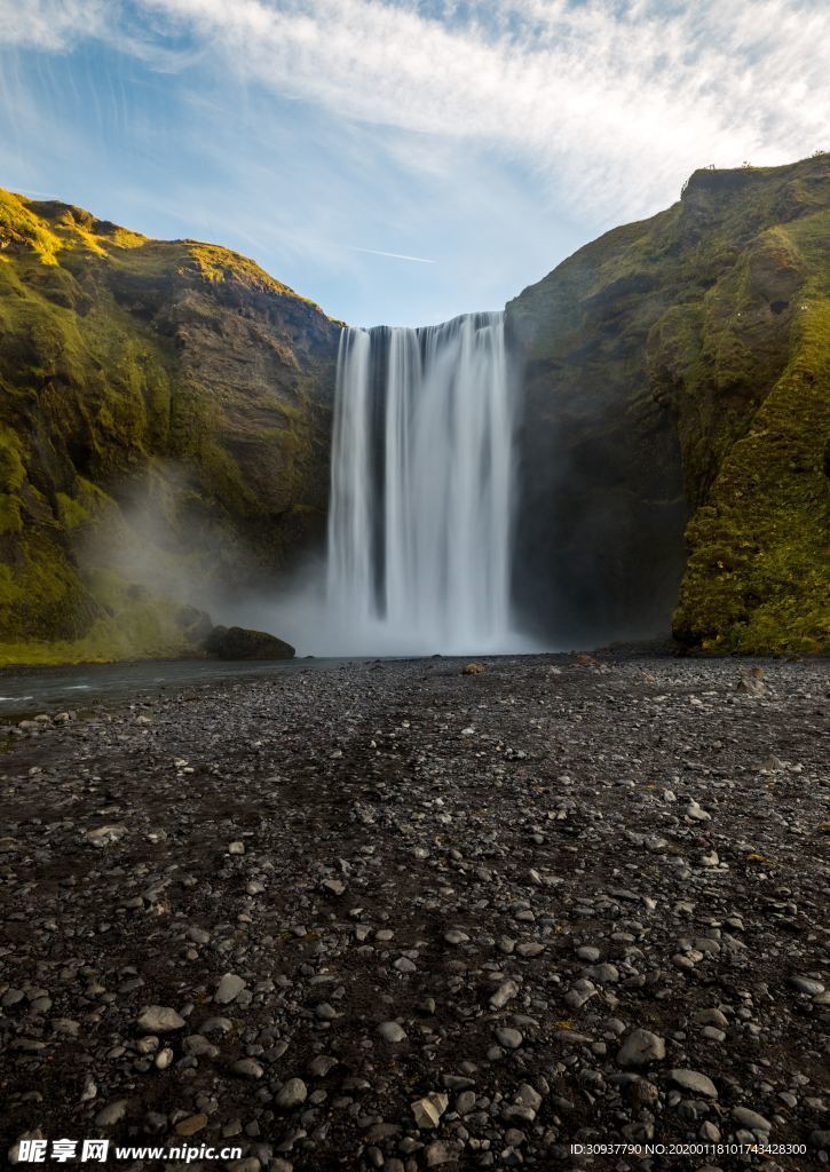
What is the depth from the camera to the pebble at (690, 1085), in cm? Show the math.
Opposite edges: (668, 1073), (717, 1091)
Actual size across the line of sight ≈ 24.6 cm
Size in the image = √((717 - 668)² + (1091 - 1073)²) = 52 px
Focal length ≈ 580 px
Distance = focal length × actual size / size in the image = 580 × 24.6 / 52 = 274.4 cm
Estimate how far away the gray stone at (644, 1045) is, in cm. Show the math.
Opposite edges: (616, 1055), (665, 1055)
Actual size across the line of sight ≈ 24.9 cm
Size in the image = 665 - 616 = 49 px
Distance = focal length × actual size / size in the image = 580 × 24.9 / 49 = 294.7 cm
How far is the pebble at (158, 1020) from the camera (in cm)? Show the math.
Opposite edges: (137, 1021), (185, 1021)
Actual size across the line of sight ≈ 28.0 cm
Size in the image = 185 - 137 = 48 px
Distance = focal length × actual size / size in the image = 580 × 28.0 / 48 = 338.3 cm
